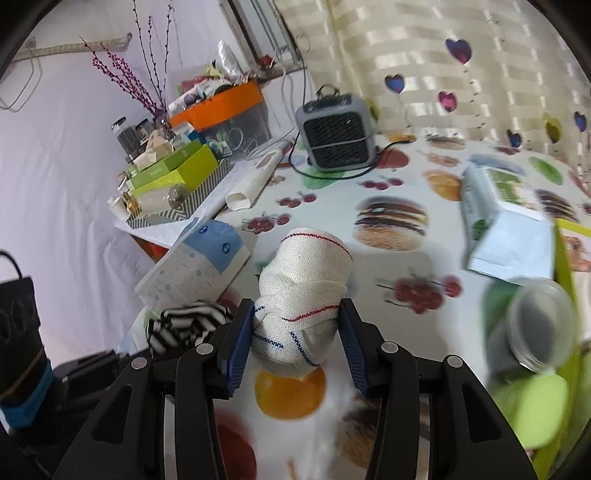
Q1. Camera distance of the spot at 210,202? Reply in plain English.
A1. The z-distance from the camera to the spot at 210,202 is 0.493 m.

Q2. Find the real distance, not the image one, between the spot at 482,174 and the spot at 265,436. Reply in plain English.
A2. The spot at 482,174 and the spot at 265,436 sit about 0.336 m from each other.

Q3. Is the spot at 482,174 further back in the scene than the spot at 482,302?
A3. yes

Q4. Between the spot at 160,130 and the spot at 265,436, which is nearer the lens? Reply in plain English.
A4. Between the spot at 265,436 and the spot at 160,130, the one that comes first in depth is the spot at 265,436.

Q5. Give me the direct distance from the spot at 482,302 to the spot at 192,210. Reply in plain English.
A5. The distance from the spot at 482,302 to the spot at 192,210 is 0.545 m.

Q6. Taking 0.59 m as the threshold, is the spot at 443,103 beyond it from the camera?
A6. no

